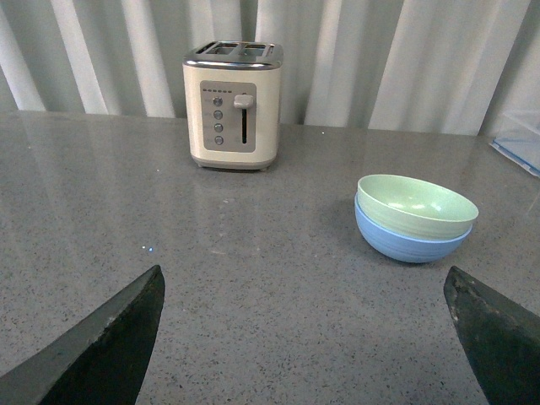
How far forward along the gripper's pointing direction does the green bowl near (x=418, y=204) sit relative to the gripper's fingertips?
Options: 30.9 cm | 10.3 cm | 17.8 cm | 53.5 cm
30.9 cm
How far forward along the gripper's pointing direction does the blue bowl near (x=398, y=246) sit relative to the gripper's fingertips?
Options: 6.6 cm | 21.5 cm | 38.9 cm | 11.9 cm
21.5 cm
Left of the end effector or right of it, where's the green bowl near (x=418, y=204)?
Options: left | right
right
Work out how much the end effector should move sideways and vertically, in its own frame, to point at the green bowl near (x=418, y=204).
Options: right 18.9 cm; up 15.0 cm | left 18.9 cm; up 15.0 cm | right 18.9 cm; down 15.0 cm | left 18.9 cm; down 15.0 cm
right 18.9 cm; down 15.0 cm
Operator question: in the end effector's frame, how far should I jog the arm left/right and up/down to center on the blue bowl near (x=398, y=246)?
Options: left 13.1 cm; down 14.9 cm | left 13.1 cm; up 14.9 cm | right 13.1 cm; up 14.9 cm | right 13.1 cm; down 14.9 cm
right 13.1 cm; down 14.9 cm
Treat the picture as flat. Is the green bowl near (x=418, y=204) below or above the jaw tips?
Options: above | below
above
